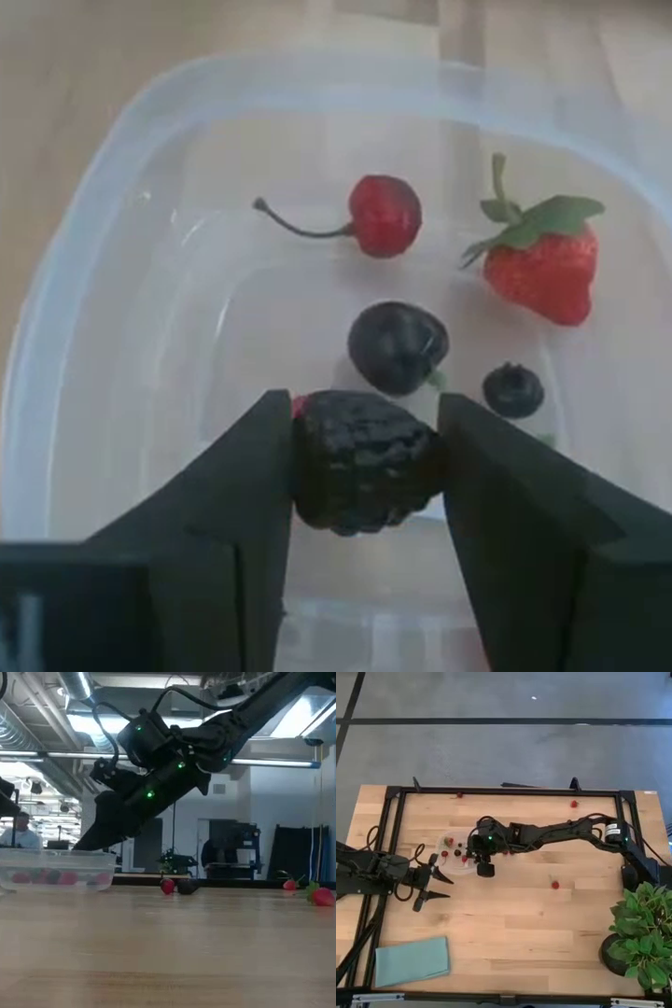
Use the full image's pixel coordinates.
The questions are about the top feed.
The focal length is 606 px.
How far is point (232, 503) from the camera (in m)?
0.066
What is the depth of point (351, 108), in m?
0.224
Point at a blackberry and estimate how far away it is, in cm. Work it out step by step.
Location: (361, 460)
Edges: (368, 392), (368, 533)
Size in the image = 533 - 392 = 141 px
Actual size ≈ 2.6 cm
Depth = focal length × actual size / size in the image = 606 × 2.6 / 141 = 11.2 cm
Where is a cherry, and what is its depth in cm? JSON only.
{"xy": [383, 213], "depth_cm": 18.6}
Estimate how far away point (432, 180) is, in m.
0.211
